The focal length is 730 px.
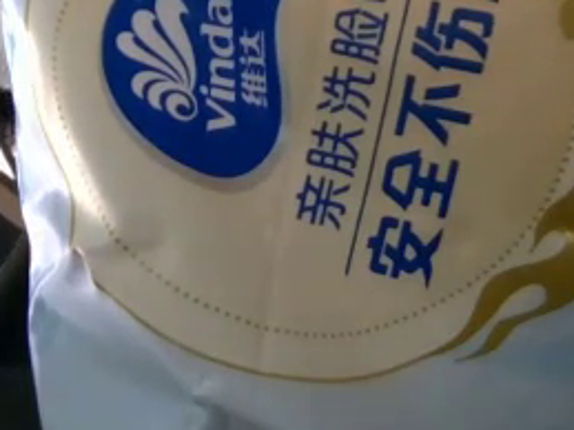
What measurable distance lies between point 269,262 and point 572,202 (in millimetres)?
28

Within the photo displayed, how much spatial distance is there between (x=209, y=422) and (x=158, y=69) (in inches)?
1.39

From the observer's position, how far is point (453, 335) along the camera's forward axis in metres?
0.07

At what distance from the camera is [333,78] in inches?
2.64

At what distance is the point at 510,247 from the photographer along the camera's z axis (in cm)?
6.9

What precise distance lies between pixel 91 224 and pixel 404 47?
0.04 metres

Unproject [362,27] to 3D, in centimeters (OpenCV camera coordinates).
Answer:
(0.7, -1.7, 6.6)

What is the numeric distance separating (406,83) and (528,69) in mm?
11

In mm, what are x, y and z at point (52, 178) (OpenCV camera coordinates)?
(-24, -4, 74)

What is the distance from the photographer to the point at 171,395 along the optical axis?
2.88 inches

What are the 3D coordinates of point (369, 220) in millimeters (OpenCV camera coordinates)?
(8, 0, 69)

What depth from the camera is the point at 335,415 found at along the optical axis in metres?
0.07

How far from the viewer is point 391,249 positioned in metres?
0.07

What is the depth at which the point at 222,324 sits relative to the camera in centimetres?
7.2

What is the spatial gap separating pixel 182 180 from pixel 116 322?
0.02m

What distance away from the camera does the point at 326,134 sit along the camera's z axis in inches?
2.69

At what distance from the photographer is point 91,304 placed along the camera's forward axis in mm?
74
